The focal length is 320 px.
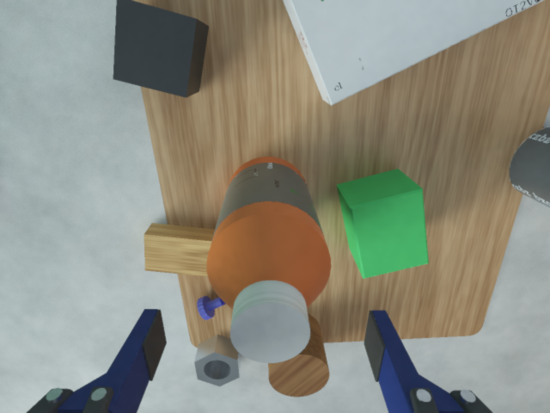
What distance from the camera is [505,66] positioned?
211 mm

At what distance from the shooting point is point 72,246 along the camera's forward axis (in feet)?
0.85

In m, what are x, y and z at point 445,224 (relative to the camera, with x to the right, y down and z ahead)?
(0.137, 0.014, 0.258)

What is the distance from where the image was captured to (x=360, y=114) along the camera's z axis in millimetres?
221

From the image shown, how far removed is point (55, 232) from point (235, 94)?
0.586 ft

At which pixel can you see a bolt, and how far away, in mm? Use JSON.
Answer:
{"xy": [208, 306], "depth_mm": 270}

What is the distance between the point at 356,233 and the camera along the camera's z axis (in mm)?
210

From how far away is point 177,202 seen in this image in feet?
0.80

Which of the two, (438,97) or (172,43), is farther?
(438,97)

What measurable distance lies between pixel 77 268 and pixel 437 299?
0.31 metres

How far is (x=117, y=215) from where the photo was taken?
0.814 ft

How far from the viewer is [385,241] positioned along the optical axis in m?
0.21

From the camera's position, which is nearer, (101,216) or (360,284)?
(101,216)

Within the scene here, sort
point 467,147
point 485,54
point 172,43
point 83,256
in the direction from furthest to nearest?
point 83,256 → point 467,147 → point 485,54 → point 172,43

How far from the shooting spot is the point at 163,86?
0.570ft

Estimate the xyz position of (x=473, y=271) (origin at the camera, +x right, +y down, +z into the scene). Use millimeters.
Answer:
(172, 56, 278)

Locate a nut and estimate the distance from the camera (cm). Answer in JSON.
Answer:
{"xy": [217, 368], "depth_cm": 30.5}

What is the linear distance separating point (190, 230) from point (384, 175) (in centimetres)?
15.0

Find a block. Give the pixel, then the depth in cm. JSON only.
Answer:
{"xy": [177, 249], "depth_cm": 24.0}

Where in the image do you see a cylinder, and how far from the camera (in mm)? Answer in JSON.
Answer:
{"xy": [302, 367], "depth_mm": 254}

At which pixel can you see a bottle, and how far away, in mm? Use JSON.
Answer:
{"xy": [268, 259], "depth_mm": 133}

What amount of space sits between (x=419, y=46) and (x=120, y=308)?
30.0cm
